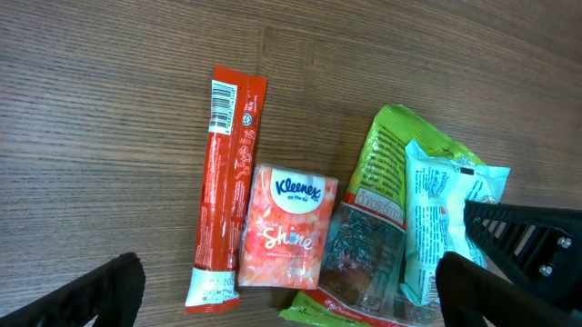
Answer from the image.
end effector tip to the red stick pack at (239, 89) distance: 5.0 inches
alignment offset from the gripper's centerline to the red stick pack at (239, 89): 1.3 inches left, 1.3 inches up
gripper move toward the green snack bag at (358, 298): 1.9 inches right, 4.0 inches down, 2.8 inches forward
